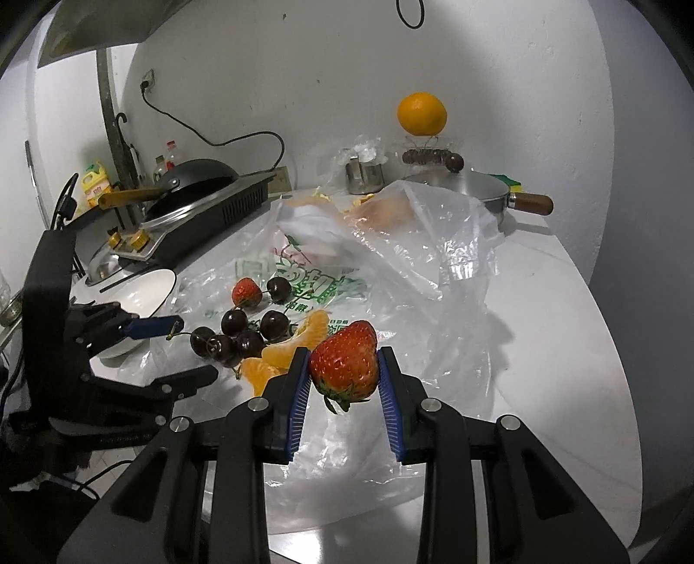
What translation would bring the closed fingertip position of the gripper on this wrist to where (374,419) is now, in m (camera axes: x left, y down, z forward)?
(-0.020, 0.054, 0.032)

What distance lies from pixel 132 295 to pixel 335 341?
1.386 ft

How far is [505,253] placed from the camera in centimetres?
30.0

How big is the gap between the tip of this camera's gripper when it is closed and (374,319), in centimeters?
9.6

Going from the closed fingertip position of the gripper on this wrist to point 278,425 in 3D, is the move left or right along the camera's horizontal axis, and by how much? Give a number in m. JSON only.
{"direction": "left", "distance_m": 0.021}

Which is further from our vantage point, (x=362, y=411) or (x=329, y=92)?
(x=329, y=92)

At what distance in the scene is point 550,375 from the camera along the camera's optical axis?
15.6 centimetres

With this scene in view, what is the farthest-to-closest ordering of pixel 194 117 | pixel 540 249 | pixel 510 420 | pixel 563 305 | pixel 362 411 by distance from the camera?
pixel 194 117 → pixel 540 249 → pixel 563 305 → pixel 362 411 → pixel 510 420

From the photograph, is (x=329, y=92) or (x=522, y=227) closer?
(x=522, y=227)

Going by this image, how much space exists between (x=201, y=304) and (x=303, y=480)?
0.25 metres

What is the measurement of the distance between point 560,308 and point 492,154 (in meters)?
0.46

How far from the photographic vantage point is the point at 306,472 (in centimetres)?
13.5

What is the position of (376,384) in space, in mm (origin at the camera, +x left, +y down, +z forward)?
(-14, 42, 106)

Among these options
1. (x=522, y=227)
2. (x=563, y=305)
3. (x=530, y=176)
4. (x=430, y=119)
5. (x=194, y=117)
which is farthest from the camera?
(x=194, y=117)

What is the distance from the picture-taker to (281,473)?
13.4cm

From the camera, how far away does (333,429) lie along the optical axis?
0.16 metres

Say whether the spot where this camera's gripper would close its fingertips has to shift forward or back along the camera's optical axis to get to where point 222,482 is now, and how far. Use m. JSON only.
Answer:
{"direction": "back", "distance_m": 0.084}

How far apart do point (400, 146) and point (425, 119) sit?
9.6 centimetres

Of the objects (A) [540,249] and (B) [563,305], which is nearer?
(B) [563,305]

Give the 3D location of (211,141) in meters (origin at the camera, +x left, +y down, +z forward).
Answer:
(0.445, -0.482, 0.730)

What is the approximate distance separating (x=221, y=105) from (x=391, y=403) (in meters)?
0.92

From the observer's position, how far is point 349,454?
0.14 m

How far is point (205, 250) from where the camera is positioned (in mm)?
478

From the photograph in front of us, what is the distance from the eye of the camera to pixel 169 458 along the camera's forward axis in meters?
0.05

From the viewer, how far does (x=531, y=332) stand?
19.5 centimetres

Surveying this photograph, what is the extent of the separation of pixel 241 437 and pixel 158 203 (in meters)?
0.68

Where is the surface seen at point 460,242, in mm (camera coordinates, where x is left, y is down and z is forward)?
(-56, -20, 118)
